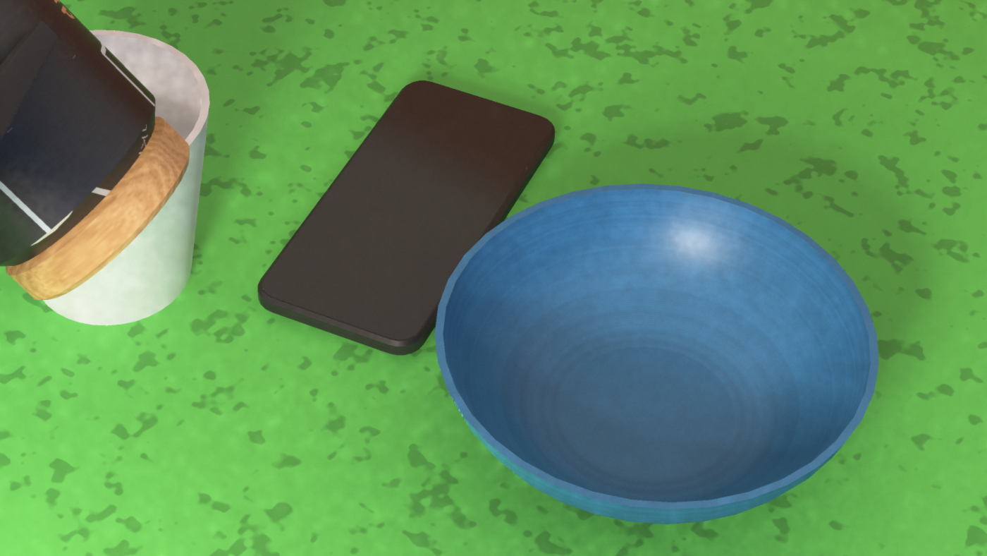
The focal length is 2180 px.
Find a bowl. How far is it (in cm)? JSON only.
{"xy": [656, 351], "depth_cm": 84.9}
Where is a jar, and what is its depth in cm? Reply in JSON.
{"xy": [78, 157], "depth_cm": 62.8}
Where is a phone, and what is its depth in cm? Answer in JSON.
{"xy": [405, 216], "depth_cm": 89.4}
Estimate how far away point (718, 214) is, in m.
0.852
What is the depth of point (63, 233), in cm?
63.6
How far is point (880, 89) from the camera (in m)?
0.969
